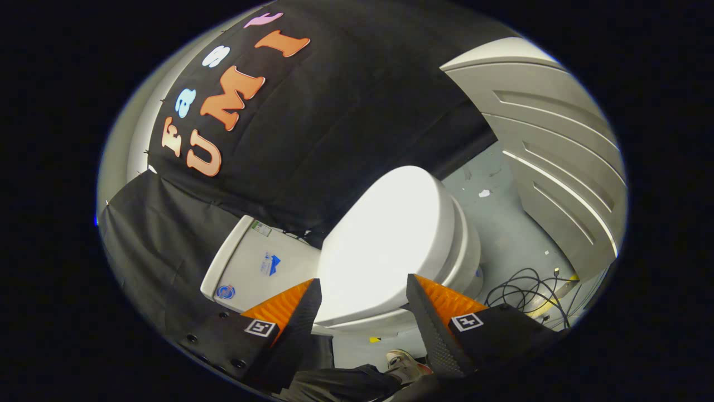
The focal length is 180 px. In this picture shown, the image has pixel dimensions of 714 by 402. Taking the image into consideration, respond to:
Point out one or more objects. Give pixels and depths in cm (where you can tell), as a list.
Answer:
- white tank (256, 262): 41.9 cm
- grey panelled door (558, 156)

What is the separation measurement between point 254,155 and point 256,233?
24.84 inches

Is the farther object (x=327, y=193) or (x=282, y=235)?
(x=327, y=193)

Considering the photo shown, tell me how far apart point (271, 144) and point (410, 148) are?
72.2 centimetres

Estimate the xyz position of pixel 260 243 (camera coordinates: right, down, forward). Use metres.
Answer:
(-0.303, 0.117, 0.477)

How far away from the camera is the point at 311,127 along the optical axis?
77.0 centimetres

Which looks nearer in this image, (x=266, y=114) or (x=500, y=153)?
(x=500, y=153)

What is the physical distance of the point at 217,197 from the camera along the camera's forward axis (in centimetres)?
104.3

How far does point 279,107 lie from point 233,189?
28.36 inches

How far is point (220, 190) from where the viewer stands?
1025 millimetres

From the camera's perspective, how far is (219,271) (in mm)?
317

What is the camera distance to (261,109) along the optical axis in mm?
674

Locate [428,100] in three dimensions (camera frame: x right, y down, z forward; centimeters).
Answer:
(31.1, -57.8, 67.1)

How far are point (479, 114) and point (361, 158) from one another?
0.702m

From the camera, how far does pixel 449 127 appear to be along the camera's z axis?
29.62 inches

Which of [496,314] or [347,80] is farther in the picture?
[347,80]

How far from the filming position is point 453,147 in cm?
83.1

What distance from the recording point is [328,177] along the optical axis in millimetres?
985
